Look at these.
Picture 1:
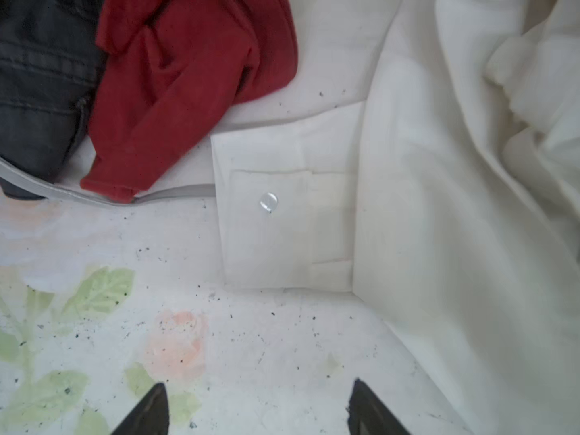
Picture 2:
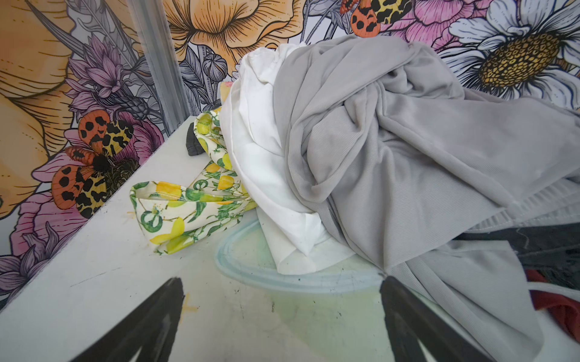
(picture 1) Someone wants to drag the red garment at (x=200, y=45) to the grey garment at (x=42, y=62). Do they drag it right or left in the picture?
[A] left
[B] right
[A]
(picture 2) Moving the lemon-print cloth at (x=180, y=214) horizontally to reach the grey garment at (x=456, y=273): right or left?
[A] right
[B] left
[A]
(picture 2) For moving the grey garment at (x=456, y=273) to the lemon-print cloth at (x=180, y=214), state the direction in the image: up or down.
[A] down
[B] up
[B]
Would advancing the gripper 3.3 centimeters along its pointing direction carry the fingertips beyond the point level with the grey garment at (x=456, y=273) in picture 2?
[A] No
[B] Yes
[A]
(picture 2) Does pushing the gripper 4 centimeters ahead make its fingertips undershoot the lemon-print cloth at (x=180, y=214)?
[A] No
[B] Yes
[B]
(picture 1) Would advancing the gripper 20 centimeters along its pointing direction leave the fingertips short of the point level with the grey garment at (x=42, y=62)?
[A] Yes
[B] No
[B]
